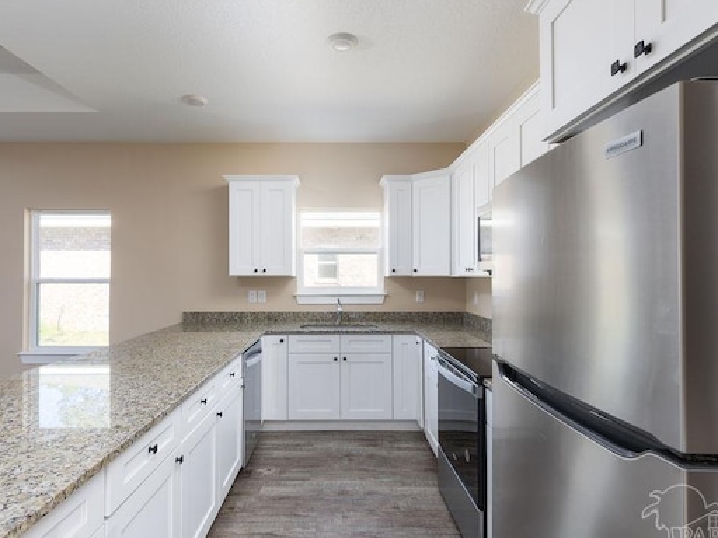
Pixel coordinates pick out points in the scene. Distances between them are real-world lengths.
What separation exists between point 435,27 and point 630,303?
6.54ft

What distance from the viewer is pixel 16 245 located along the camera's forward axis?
13.1 ft

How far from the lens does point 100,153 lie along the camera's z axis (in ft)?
13.3

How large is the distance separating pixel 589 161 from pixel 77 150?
4645 mm

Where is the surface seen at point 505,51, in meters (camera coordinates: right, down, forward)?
(0.85, -1.27, 2.46)

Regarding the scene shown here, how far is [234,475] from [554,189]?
244 centimetres

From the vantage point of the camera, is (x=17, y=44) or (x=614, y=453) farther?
(x=17, y=44)

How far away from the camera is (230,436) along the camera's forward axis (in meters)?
2.38

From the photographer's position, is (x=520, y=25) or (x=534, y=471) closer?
(x=534, y=471)

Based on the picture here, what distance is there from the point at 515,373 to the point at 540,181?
0.60 meters

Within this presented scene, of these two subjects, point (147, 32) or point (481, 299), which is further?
point (481, 299)

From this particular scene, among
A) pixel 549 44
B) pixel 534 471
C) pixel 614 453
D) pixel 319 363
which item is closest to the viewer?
pixel 614 453

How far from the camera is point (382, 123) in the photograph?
11.8ft

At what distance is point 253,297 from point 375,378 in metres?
1.47

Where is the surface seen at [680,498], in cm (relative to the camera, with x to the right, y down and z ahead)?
(50, 36, 64)

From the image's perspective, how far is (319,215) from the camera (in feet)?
13.6

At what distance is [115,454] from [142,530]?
390 mm

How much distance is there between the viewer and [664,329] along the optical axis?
0.68 metres

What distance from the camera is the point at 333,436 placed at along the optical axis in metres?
3.44

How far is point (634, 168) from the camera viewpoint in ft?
2.45

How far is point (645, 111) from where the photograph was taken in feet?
2.37

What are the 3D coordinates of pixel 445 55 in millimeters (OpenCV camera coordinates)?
(512, -1271, 2504)

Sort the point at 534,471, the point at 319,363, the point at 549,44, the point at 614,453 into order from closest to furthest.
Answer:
1. the point at 614,453
2. the point at 534,471
3. the point at 549,44
4. the point at 319,363
